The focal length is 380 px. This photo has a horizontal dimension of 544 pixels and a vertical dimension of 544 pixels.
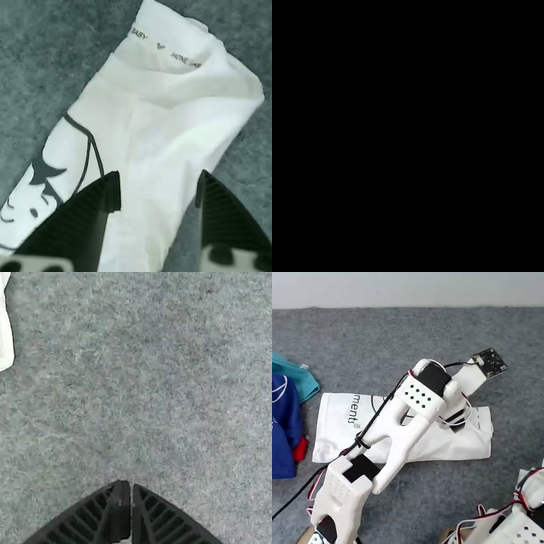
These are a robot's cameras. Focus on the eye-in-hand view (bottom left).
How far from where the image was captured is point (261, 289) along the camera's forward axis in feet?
0.888

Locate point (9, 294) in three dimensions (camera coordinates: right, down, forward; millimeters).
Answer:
(-76, -68, 243)

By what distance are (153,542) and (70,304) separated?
0.604ft

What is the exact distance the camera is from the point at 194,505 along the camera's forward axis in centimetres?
25.2

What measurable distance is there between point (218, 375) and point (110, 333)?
7.7 cm

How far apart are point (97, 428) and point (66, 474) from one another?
3.4cm

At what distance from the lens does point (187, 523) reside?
0.107 m

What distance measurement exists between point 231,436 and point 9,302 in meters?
0.164

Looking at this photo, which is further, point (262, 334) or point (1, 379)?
point (262, 334)

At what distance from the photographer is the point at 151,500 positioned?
0.122m

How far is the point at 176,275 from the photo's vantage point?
26.1 centimetres

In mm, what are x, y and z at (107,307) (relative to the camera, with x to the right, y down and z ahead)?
(-18, -64, 252)

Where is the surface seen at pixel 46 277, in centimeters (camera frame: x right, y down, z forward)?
(-5.5, -8.0, 24.7)

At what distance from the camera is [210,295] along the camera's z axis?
0.264 metres

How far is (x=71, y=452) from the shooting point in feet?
0.793

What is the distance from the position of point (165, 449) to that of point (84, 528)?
149 millimetres

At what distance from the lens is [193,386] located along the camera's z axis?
0.258 metres

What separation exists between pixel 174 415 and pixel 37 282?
0.118 meters

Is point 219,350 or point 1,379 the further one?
point 219,350

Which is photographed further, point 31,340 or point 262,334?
point 262,334

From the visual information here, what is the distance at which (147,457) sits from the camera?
0.249 metres
